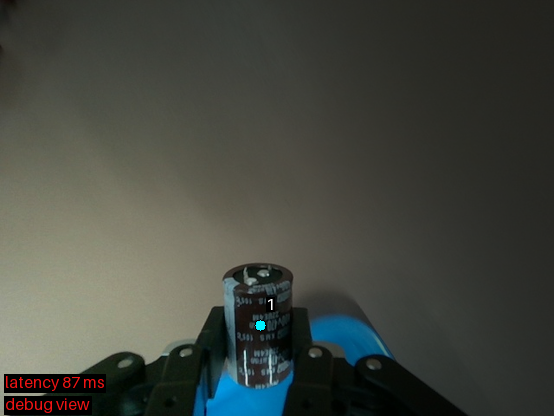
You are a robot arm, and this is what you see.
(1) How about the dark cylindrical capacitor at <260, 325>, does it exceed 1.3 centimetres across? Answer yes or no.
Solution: yes
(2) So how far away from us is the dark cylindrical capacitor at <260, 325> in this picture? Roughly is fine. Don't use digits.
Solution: thirteen centimetres
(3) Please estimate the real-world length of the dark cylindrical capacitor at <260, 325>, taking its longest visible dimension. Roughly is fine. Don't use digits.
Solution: five centimetres
